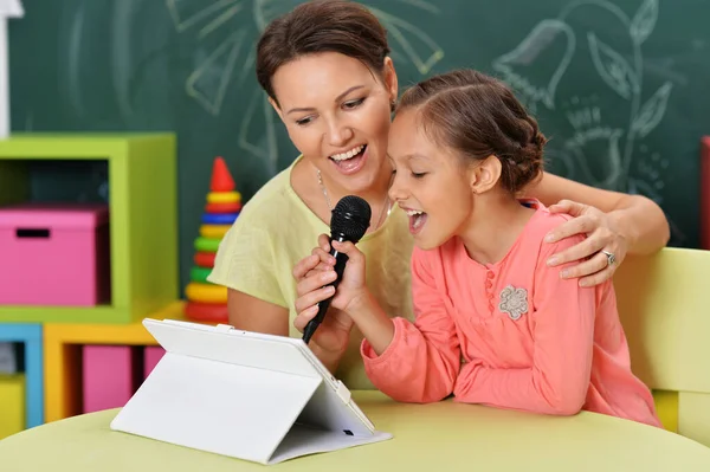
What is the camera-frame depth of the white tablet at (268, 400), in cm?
208.1
